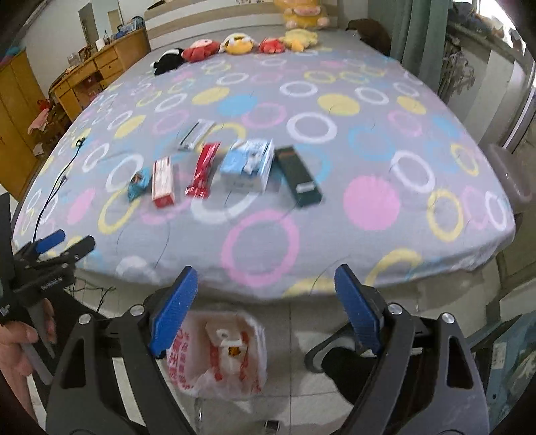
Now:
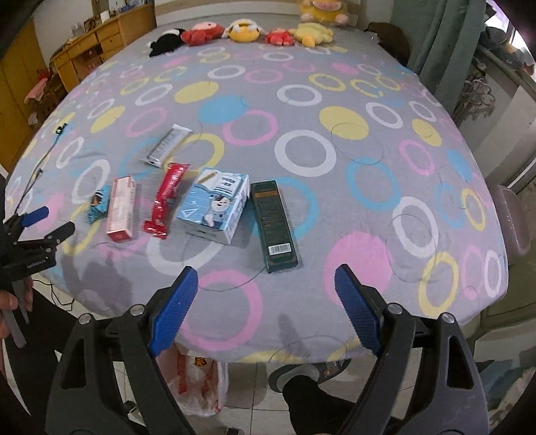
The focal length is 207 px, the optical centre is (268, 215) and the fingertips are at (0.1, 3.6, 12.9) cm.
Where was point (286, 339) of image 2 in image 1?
[324, 263]
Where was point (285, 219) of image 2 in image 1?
[305, 170]
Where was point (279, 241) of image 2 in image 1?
[304, 181]
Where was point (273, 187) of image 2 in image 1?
[291, 151]
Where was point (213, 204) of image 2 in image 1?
[249, 158]
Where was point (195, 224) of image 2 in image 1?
[235, 176]
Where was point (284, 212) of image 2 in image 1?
[303, 166]
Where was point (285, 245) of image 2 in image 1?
[309, 183]
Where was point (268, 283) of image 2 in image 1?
[301, 216]
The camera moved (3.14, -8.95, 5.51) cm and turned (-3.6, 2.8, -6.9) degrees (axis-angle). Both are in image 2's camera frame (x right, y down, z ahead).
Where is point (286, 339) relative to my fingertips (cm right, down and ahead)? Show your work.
Same point in image 1: (324, 263)
Lens distortion: too large to triangulate
Estimated depth ≈ 20.6 cm
Right of the camera ≈ 2.2 cm
Down from the camera ≈ 14.2 cm
Offset = (right, down, depth) − fingertips = (2.2, 14.2, 20.6) − (0.1, 3.6, 12.9) = (2.1, 10.6, 7.7) cm
Between the fingers? no
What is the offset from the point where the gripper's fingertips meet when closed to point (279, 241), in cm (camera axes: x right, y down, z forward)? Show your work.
Same point in image 1: (304, 181)
Lens distortion: small
With the camera's turn undone = (304, 181) rotated by (3.6, -2.8, 6.9) degrees = (299, 172)
Shift in y = 172 − 241 = -69 px
Pixels from centre = 172 − 215 = -43 px
Depth = (focal length × move down − pixels from centre × move ahead) ÷ shift = (207 × (-8.95) − (-43) × 5.51) ÷ (-69) = (-1852.65 − (-236.93)) ÷ (-69) = -1615.72 ÷ (-69) = 23.4 cm
Right of the camera = (x − centre x) × depth ÷ focal length = (279 − 268) × 23.4 ÷ 207 = 1.2 cm
Down from the camera = (y − centre y) × depth ÷ focal length = (241 − 215) × 23.4 ÷ 207 = 2.9 cm
Offset = (right, down, depth) − fingertips = (1.2, 2.9, 23.4) − (0.1, 3.6, 12.9) = (1.1, -0.7, 10.5) cm
Between the fingers? no
